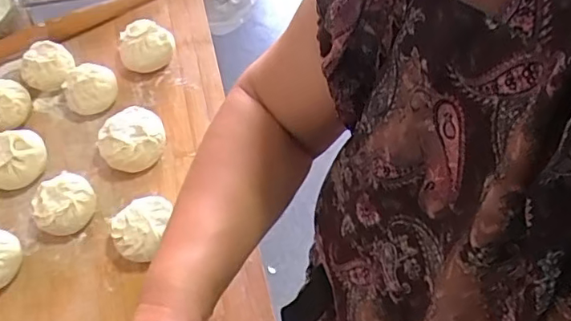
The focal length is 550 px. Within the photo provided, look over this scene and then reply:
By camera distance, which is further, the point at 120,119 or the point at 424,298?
the point at 120,119

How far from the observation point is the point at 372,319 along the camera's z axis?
0.988 ft

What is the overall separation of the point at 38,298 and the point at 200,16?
1.275 feet

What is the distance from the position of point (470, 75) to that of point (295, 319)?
295 millimetres

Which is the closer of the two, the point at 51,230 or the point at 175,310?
the point at 175,310

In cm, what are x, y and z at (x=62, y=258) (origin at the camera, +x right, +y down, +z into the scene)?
(-22.9, 10.0, 56.8)

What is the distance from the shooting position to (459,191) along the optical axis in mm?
244

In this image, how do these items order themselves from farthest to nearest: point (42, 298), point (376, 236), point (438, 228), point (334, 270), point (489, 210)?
point (42, 298)
point (334, 270)
point (376, 236)
point (438, 228)
point (489, 210)

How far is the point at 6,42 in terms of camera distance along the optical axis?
657mm

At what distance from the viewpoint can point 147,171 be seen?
60.5cm

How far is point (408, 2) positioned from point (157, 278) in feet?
0.661

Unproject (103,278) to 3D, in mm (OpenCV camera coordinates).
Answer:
(-182, 118, 553)

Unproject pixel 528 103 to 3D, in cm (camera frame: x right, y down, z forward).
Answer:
(9.2, -2.1, 20.9)

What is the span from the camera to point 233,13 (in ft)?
2.735

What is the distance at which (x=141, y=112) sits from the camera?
60.3 centimetres

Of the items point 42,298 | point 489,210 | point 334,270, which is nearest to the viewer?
point 489,210

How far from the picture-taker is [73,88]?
2.014ft

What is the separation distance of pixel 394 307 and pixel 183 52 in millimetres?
478

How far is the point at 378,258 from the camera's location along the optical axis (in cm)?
29.3

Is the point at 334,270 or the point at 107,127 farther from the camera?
the point at 107,127

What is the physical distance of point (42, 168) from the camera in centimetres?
59.2

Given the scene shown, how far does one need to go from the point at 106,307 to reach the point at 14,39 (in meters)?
0.342

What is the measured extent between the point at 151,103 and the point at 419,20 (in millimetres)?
453
